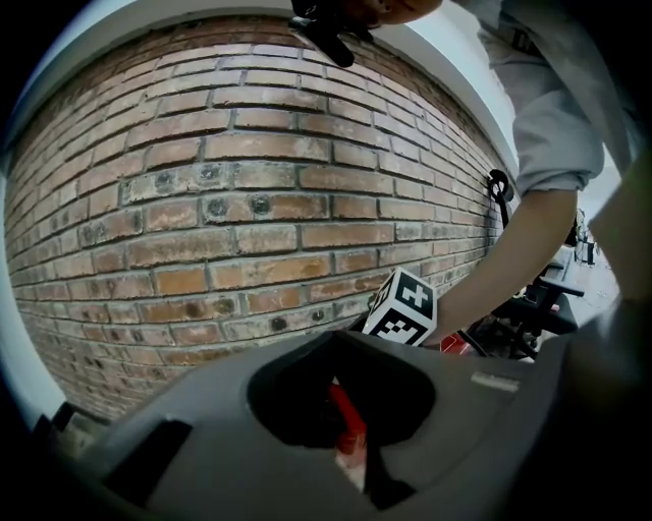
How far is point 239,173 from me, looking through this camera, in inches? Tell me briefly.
Seen from the camera, point 239,173 lies at a depth of 9.0 in.
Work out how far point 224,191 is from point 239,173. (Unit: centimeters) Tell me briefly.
The real-world distance between point 224,191 and point 239,173 is approximately 4.2 cm.
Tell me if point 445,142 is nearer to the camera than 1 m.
yes
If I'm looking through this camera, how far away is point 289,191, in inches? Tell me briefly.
From where the picture was taken, point 289,191 is about 10.5 in away.
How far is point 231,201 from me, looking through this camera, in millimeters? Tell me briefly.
The camera is separated from point 231,201 by 234 mm.
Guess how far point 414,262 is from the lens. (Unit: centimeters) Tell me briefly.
The depth of point 414,262 is 42.6 cm.
